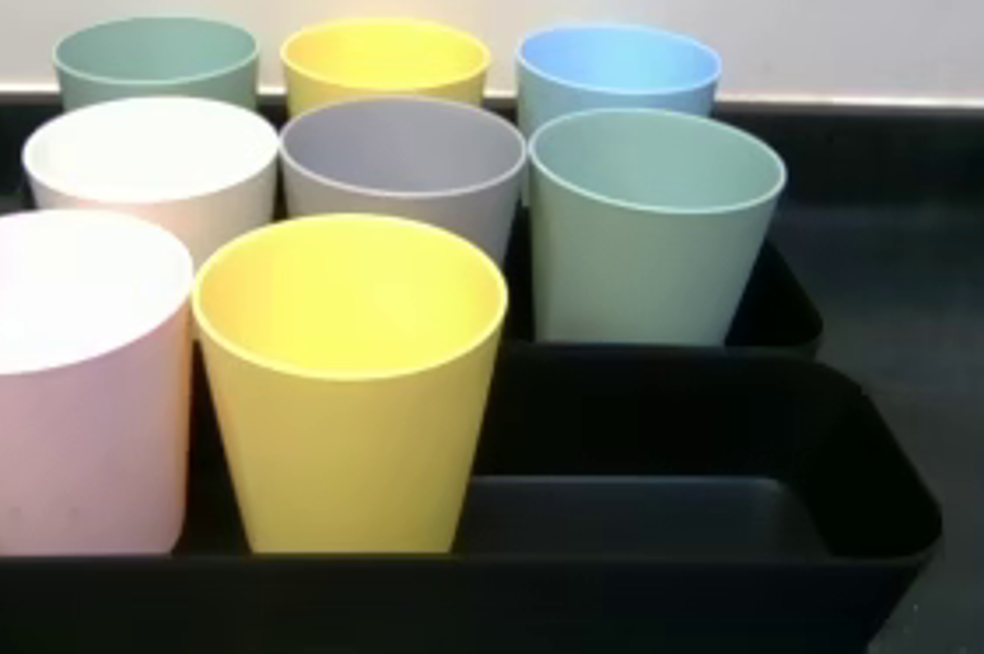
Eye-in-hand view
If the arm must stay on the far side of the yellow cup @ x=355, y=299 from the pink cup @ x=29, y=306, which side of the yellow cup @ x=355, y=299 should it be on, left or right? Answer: right
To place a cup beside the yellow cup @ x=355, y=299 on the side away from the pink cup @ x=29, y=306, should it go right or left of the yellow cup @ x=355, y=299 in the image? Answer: right
